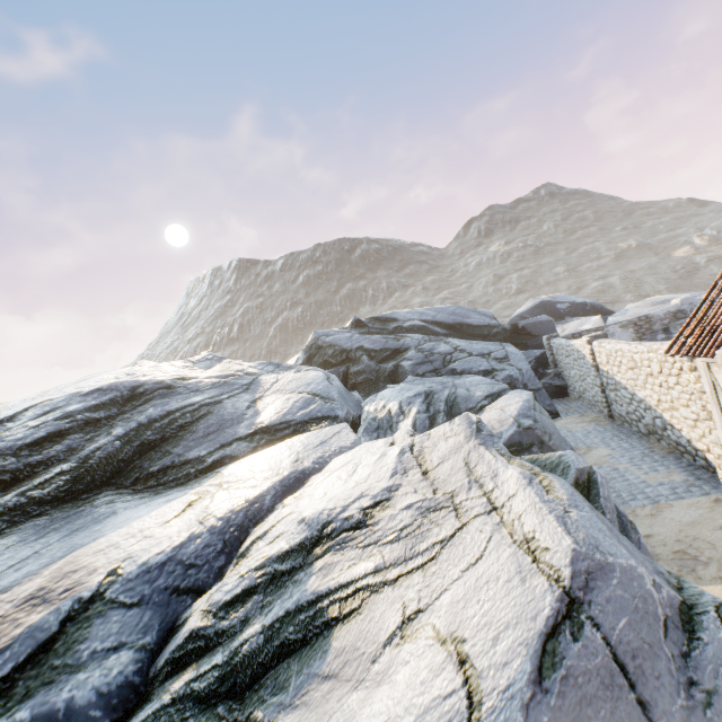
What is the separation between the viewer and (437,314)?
22797 mm

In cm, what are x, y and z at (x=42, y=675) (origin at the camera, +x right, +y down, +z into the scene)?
(-313, 308, 354)

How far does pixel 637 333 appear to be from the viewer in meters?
18.5

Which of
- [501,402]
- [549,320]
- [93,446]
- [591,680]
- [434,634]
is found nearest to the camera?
[591,680]

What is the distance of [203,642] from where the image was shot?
368 centimetres

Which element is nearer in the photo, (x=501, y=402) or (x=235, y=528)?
(x=235, y=528)

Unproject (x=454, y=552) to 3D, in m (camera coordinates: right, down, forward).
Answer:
(0.82, 1.68, 3.18)

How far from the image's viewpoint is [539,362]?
65.3ft

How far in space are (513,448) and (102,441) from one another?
10340 mm

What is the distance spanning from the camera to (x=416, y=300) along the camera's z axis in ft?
260

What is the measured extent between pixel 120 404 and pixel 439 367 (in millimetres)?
12590

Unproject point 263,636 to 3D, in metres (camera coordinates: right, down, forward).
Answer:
(-0.91, 2.57, 3.37)

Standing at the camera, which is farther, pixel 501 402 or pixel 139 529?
pixel 501 402

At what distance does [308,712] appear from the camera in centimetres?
262

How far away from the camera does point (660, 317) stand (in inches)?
718

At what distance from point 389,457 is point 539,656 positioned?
3.05m

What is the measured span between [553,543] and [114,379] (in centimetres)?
1471

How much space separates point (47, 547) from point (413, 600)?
6665 mm

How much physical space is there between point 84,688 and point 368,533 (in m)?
2.91

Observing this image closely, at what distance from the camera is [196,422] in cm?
1066

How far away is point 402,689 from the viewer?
2361 mm

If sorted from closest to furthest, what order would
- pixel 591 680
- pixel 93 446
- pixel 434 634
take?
pixel 591 680 → pixel 434 634 → pixel 93 446

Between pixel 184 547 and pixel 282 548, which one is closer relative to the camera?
pixel 282 548
